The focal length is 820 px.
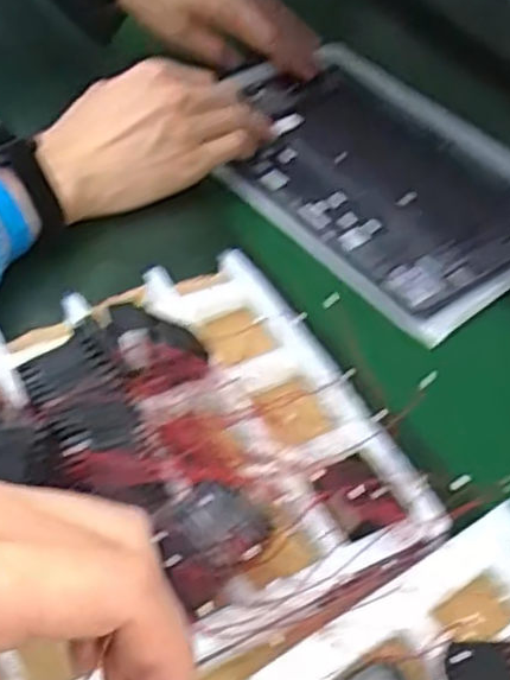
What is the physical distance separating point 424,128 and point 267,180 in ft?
0.451

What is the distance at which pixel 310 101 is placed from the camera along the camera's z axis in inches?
26.18

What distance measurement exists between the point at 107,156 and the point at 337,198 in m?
0.163

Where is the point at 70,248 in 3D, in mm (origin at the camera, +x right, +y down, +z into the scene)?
(-115, -56, 520)

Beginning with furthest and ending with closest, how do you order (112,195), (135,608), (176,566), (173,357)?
(112,195) > (173,357) > (176,566) > (135,608)

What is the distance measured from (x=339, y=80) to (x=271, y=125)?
0.087 meters

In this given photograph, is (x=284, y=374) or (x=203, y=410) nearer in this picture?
(x=203, y=410)

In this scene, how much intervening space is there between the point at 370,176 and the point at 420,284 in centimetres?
11.1

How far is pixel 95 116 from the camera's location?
1.761ft

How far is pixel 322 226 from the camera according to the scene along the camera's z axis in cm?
57.0

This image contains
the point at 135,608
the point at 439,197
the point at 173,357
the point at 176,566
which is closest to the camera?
the point at 135,608

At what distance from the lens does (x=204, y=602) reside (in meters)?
0.330

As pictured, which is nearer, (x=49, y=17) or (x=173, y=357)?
(x=173, y=357)

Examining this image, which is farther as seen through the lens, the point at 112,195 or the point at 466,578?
the point at 112,195

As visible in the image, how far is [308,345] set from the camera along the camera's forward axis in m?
0.443

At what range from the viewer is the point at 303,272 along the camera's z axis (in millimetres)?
526

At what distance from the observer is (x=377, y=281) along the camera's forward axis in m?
0.533

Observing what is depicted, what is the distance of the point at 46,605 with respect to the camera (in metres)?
0.189

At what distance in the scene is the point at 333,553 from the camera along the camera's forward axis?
1.165 feet

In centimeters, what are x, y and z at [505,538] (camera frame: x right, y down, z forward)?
(11.7, 9.2, 37.8)

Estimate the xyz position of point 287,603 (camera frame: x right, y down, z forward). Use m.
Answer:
(0.014, 0.112, 0.341)

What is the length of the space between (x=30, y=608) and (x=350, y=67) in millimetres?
579

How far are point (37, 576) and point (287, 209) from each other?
0.416 metres
